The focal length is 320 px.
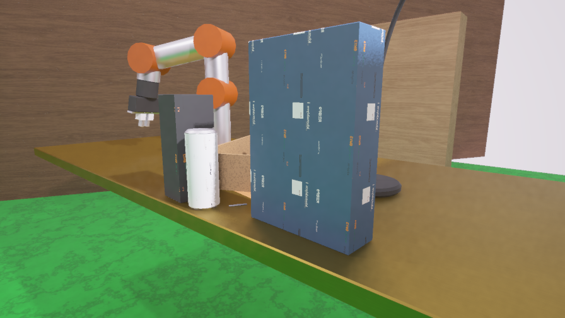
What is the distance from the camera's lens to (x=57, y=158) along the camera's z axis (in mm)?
985

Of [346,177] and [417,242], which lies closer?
[346,177]

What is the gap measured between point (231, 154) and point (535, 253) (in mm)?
493

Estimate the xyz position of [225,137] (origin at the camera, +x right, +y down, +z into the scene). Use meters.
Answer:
(-0.187, -0.069, 1.034)

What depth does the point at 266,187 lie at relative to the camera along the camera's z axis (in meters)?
0.466

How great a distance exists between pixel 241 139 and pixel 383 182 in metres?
0.404

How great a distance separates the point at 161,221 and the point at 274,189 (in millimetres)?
2088

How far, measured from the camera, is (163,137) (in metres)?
0.581

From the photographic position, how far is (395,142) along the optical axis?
219.9cm

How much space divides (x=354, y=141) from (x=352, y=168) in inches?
1.20

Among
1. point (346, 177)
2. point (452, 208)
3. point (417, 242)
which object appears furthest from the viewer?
point (452, 208)

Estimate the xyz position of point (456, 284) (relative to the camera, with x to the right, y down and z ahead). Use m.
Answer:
(0.178, 0.129, 0.323)

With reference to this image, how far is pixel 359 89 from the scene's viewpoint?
0.348 meters

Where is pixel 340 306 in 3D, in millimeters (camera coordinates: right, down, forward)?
(253, 641, 1370)

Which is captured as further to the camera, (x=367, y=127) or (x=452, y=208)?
(x=452, y=208)

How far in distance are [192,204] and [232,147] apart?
309mm

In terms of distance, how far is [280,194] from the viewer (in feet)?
1.466

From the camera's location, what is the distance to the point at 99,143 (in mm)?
1283

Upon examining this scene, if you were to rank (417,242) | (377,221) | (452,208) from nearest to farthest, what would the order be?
(417,242) < (377,221) < (452,208)

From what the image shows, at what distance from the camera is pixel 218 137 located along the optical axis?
3.362ft

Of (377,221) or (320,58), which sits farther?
(377,221)

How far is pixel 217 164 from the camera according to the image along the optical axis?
53.5 centimetres

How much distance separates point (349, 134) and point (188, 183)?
296mm
